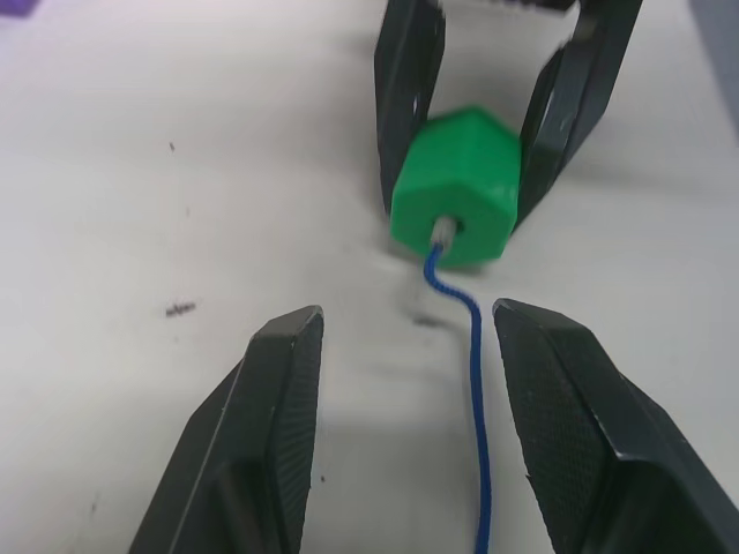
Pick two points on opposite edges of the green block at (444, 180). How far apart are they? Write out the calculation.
Real span ≈ 2.9 cm
Edges: (403, 165), (516, 208)
Apparent span = √((516 − 403)² + (208 − 165)²) = 121 px
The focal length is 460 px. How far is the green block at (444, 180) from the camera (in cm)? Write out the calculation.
Depth = focal length × real span / apparent span = 460 × 2.9 / 121 = 11.0 cm
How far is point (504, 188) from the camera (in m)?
0.102
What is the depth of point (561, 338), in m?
0.072
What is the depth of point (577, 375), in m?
0.065
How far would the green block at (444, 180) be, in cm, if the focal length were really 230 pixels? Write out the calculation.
Depth = focal length × real span / apparent span = 230 × 2.9 / 121 = 5.5 cm
